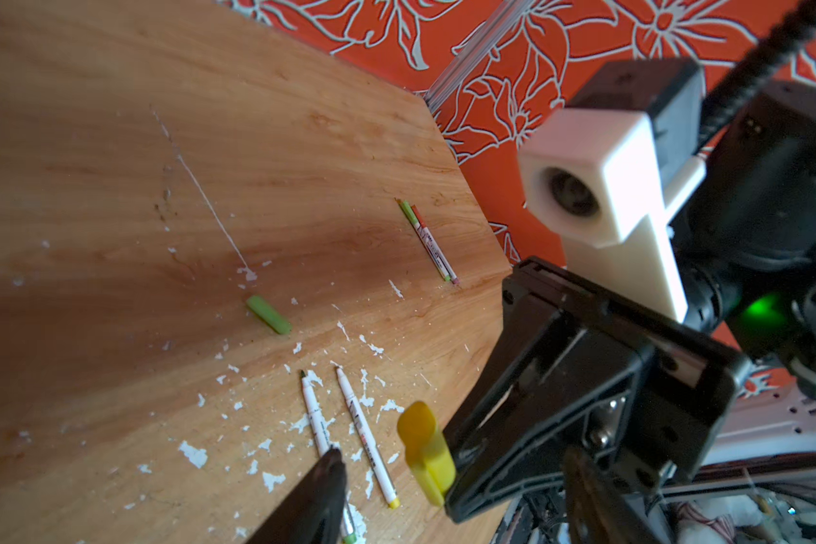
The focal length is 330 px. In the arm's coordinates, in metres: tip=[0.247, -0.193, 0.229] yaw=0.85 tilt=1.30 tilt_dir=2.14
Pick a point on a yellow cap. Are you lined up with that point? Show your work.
Yellow cap: at (428, 457)
Going straight down, the gripper lands at: (433, 471)
Gap right in the image ≈ -0.003 m
Gap up in the image ≈ 0.003 m
Image right, in the arm's axes = (cos(yaw), sin(yaw)) = (cos(0.85), sin(0.85)) = (0.660, 0.751)
Image up, in the arm's axes = (-sin(yaw), cos(yaw)) = (-0.751, 0.660)
Move = gap right × image right + gap up × image up = -0.003 × (0.660, 0.751) + 0.003 × (-0.751, 0.660) = (-0.004, 0.000) m
Target = tip + move = (0.247, -0.193) + (-0.004, 0.000) = (0.243, -0.193) m
Length of the move = √((-0.004)² + 0.000²) = 0.004 m
Lined up (within 0.02 m)? 0.004 < 0.02, so yes
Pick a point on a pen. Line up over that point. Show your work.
Pen: at (361, 423)
Going straight down, the gripper lands at: (433, 471)
Gap right in the image ≈ 0.091 m, after correcting for the viewing angle (in raw pixels, the point is left of the landing spot)
Gap up in the image ≈ 0.086 m
Image right, in the arm's axes = (cos(yaw), sin(yaw)) = (cos(0.85), sin(0.85)) = (0.660, 0.751)
Image up, in the arm's axes = (-sin(yaw), cos(yaw)) = (-0.751, 0.660)
Move = gap right × image right + gap up × image up = 0.091 × (0.660, 0.751) + 0.086 × (-0.751, 0.660) = (-0.005, 0.125) m
Target = tip + move = (0.247, -0.193) + (-0.005, 0.125) = (0.242, -0.068) m
Length of the move = √((-0.005)² + 0.125²) = 0.125 m
Lined up before moving (within 0.02 m)? 0.125 ≥ 0.02, so no
